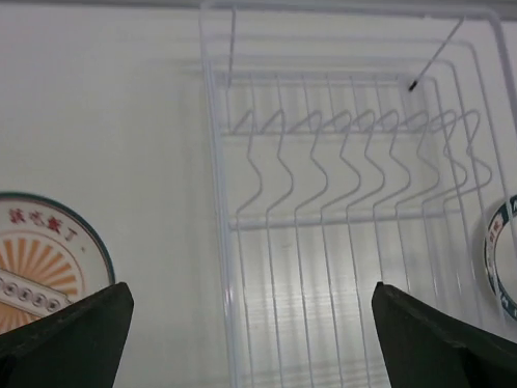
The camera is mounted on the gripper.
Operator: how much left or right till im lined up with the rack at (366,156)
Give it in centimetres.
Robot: right by 12.6
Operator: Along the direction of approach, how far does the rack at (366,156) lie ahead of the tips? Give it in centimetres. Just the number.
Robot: 30.5
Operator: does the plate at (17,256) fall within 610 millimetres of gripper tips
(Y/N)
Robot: Y.
